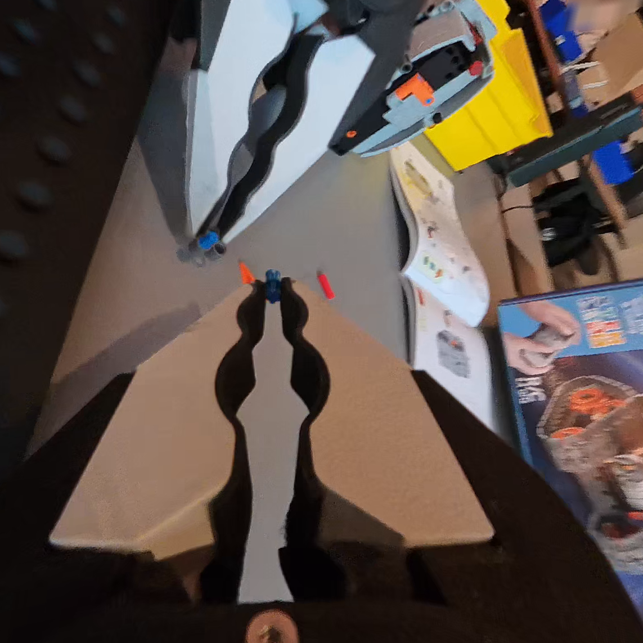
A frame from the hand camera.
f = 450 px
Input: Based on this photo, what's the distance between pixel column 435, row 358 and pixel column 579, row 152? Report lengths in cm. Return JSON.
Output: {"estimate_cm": 58}
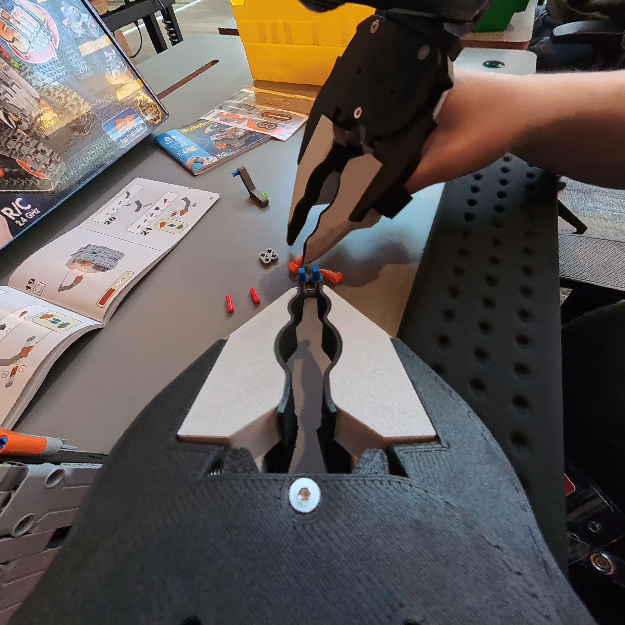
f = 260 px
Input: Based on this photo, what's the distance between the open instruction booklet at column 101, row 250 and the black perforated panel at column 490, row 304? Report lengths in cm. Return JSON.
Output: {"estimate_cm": 35}
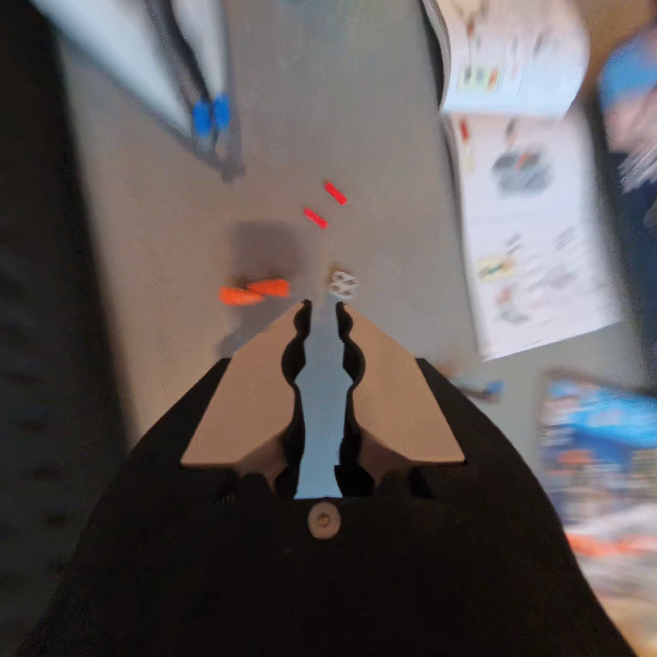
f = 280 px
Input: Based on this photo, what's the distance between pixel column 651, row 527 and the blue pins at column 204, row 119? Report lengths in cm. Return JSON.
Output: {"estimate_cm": 41}
